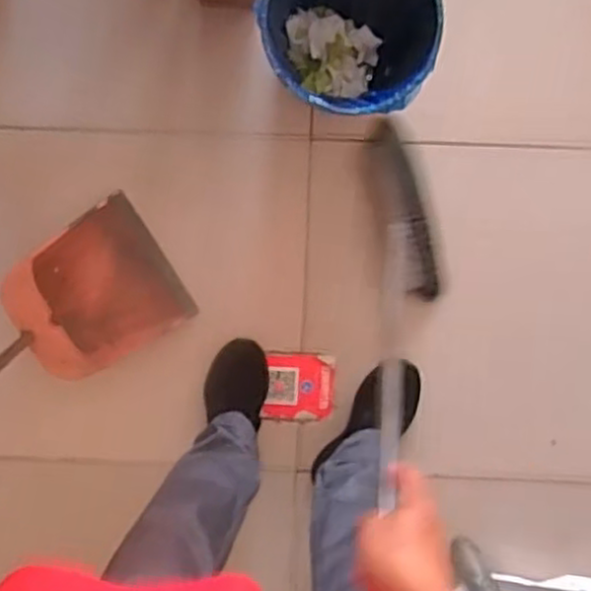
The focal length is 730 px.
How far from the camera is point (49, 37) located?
1235mm

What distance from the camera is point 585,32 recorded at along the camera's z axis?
1282 mm

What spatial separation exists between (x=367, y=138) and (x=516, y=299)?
1.256 ft

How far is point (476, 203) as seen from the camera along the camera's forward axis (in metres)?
1.275

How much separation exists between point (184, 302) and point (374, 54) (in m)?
0.537

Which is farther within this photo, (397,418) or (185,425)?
(185,425)

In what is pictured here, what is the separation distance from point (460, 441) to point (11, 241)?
886 millimetres

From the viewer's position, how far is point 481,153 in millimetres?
1242

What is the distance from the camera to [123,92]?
49.41 inches

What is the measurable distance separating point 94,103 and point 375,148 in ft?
1.635

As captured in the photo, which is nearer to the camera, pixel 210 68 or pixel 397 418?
pixel 397 418

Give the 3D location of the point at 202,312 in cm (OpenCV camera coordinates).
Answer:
(-16.8, 3.0, 131.9)

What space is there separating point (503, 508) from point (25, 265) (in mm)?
949

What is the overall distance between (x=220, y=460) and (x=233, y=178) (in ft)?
1.617

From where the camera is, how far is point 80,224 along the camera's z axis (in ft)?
4.132

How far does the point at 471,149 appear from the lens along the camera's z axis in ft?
4.098

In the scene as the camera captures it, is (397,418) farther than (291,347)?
No

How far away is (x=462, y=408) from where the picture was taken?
1342 millimetres

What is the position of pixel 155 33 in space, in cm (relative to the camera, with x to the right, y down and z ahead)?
(-24.0, -45.0, 122.8)

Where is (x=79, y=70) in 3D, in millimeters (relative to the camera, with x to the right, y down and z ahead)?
(-376, -392, 1246)

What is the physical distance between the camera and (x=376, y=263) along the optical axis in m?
1.314
